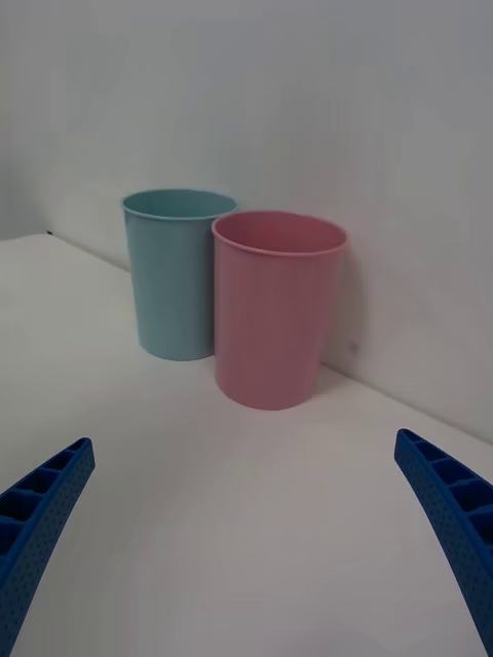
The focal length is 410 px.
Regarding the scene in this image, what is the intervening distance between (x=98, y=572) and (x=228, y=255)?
33.0 centimetres

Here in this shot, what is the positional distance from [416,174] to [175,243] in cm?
29.5

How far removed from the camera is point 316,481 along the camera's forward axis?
1.454 ft

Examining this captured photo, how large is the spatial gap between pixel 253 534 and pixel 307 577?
6.2cm

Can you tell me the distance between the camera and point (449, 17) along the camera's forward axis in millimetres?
379

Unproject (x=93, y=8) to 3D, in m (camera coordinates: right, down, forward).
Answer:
(-0.247, -0.539, 0.665)

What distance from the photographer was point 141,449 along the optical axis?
1.533 feet

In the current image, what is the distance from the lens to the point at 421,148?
1.426ft

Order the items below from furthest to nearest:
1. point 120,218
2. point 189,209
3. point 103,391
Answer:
point 120,218
point 189,209
point 103,391

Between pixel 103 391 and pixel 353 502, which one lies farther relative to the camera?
pixel 103 391

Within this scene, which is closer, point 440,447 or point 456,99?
point 456,99

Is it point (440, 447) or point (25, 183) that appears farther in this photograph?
point (25, 183)

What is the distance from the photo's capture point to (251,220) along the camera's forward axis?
54.5 cm

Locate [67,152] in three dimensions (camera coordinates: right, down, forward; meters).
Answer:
(-0.383, -0.393, 0.876)

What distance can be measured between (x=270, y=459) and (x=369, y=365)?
21.5 centimetres

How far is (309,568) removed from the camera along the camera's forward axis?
361 mm

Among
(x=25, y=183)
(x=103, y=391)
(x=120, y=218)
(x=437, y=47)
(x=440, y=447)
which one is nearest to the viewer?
(x=437, y=47)

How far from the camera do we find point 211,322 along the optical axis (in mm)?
600

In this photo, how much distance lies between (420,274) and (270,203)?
232mm

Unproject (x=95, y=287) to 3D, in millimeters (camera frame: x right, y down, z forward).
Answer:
(-296, -88, 811)

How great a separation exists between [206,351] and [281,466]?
22.9 cm

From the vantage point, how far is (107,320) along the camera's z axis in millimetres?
708

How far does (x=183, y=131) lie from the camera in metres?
0.640
